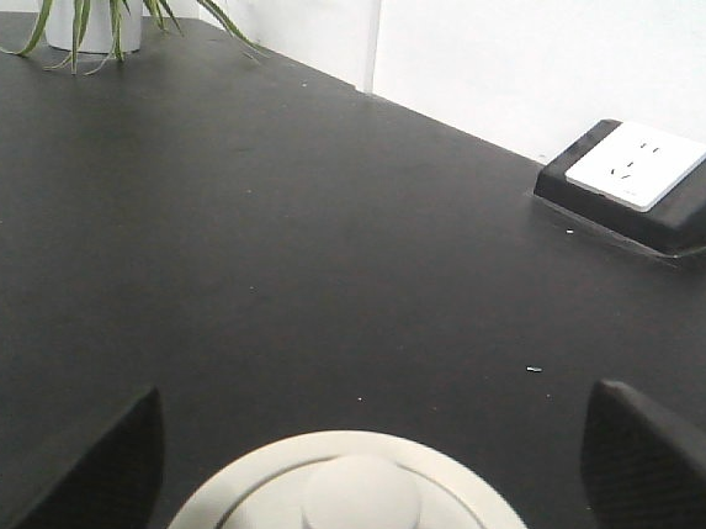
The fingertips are 0.109 m off the table.
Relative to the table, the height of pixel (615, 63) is 0.118 m.
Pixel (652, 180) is 0.045 m above the table.
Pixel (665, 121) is 0.079 m above the table.
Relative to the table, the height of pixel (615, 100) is 0.085 m.
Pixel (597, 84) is 0.095 m above the table.
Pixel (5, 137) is 0.000 m above the table.
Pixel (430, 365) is 0.000 m above the table.
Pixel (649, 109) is 0.086 m above the table.
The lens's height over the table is 0.192 m.
